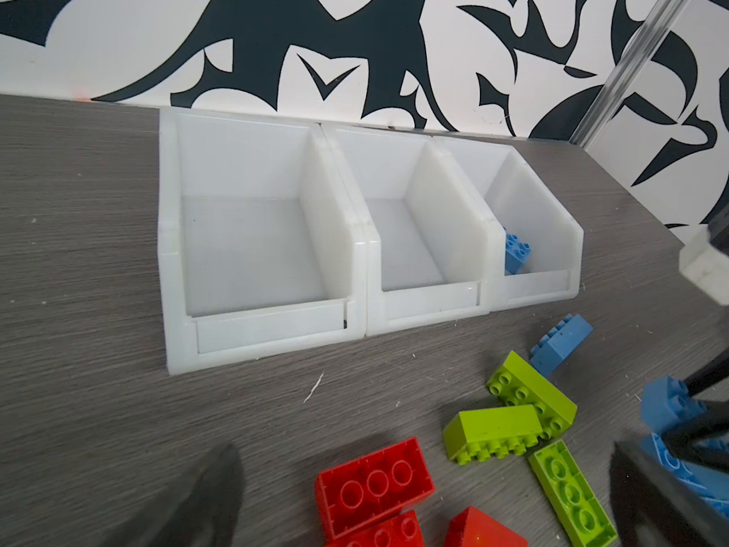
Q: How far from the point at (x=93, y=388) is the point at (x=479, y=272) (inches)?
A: About 10.8 inches.
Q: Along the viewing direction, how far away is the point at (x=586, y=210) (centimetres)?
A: The point at (x=586, y=210) sits about 56.3 centimetres away.
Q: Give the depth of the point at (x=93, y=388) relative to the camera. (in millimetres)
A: I'd say 252 millimetres.
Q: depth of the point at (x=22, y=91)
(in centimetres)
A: About 42.8 centimetres.
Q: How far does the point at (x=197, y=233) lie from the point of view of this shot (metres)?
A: Depth: 0.339 metres.
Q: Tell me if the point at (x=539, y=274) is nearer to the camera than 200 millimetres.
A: no
